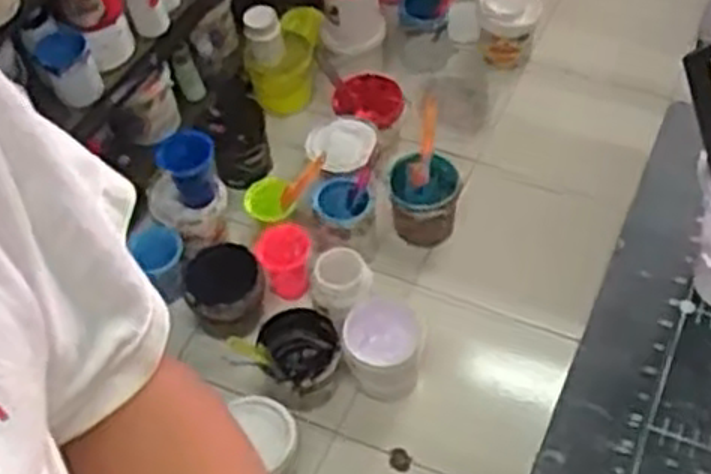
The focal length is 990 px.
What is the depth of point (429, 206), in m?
1.666
